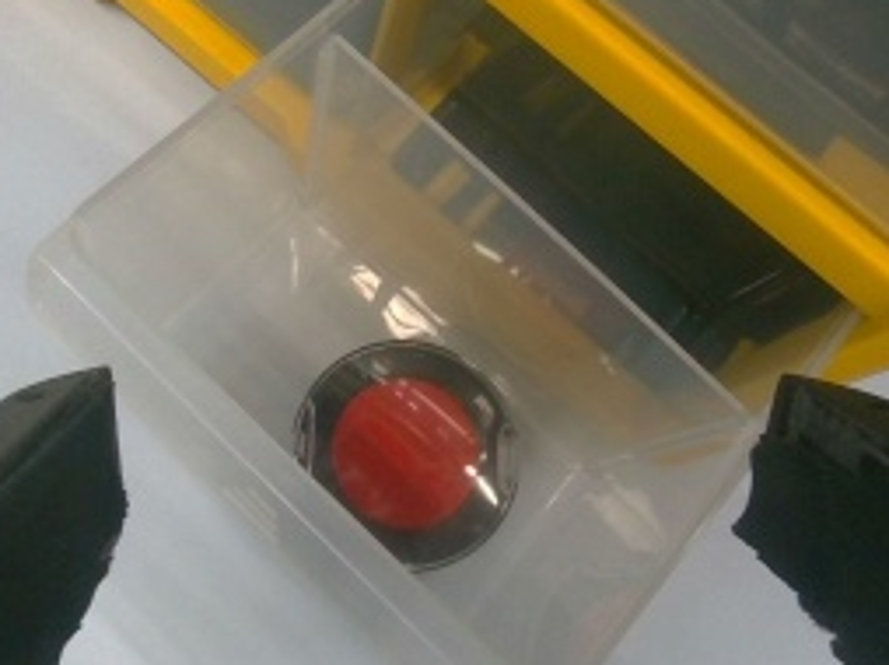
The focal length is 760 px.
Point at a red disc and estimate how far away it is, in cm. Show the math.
Pixel: (404, 446)
Edges: (333, 433), (475, 472)
Span in the image = √((475 - 333)² + (472 - 433)²) = 147 px
Actual span ≈ 3.9 cm
Depth = focal length × actual span / span in the image = 760 × 3.9 / 147 = 20.2 cm
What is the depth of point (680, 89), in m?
0.140
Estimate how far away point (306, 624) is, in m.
0.217
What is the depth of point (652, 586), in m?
0.128
